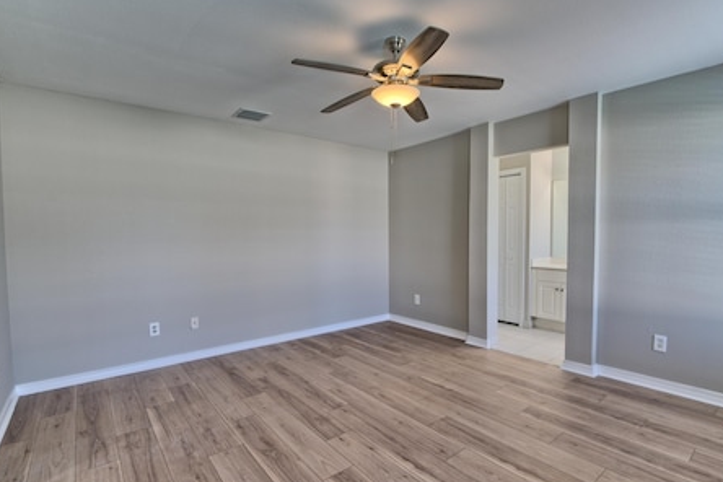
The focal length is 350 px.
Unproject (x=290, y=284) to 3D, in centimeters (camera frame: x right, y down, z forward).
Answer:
(-82, 53, 430)

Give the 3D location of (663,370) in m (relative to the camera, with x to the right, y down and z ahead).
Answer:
(2.42, 1.04, 2.62)

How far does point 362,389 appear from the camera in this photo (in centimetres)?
284

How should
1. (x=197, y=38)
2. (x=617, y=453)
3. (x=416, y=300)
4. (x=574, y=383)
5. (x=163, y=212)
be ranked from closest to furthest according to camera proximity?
(x=617, y=453)
(x=197, y=38)
(x=574, y=383)
(x=163, y=212)
(x=416, y=300)

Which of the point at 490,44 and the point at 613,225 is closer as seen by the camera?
the point at 490,44

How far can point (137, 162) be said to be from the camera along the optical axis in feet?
11.1

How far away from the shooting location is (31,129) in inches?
118

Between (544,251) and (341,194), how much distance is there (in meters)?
3.06

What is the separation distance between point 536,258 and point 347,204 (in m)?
2.75

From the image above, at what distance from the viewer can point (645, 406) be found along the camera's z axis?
240 cm

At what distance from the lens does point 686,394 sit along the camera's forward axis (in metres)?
2.50

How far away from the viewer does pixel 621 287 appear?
9.39 feet

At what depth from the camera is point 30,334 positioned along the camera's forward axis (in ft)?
9.71

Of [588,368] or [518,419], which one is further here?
[588,368]

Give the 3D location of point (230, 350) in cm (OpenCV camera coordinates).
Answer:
(-138, 119, 385)

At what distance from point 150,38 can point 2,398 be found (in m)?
2.58

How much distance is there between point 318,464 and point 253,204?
9.29ft

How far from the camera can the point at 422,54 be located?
186 cm

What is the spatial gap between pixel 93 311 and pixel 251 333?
1423 millimetres

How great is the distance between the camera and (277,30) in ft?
7.00

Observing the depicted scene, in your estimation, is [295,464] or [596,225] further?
[596,225]

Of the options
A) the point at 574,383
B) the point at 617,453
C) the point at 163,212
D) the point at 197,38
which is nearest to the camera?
the point at 617,453

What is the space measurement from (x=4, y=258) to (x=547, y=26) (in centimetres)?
407
